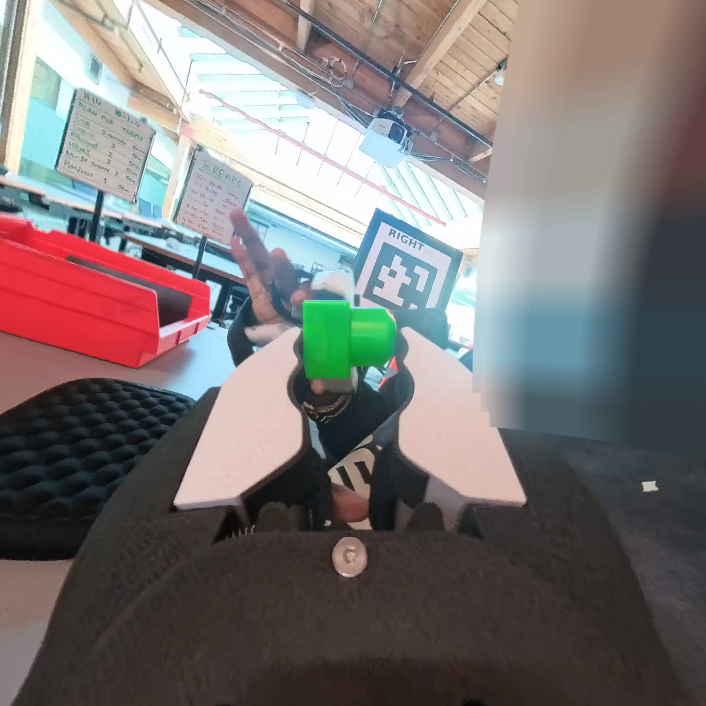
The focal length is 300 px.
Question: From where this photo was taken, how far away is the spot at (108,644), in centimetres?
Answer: 4.1 centimeters

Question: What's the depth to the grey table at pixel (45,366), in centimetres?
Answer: 30.3 centimeters

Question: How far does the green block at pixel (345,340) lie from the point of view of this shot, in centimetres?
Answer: 12.1 centimeters

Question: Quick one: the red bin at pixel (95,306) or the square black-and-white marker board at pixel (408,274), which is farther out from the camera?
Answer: The square black-and-white marker board

